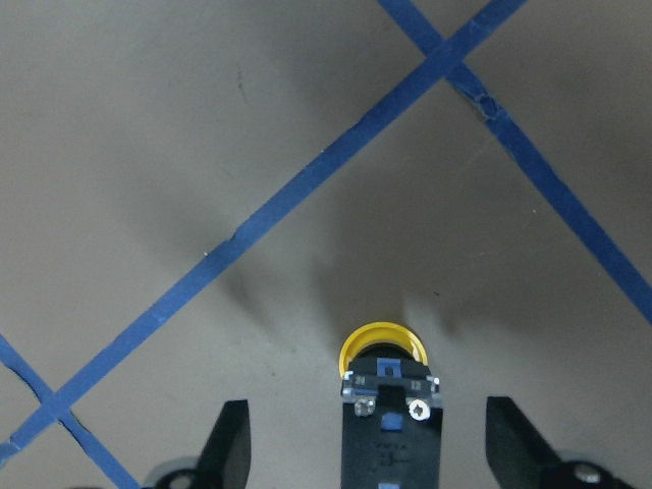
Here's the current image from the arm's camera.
camera range to the spot at pixel 514,159: 19.8 centimetres
the spot at pixel 253,187 range from camera: 20.8 centimetres
depth of the spot at pixel 497,222: 20.2 centimetres
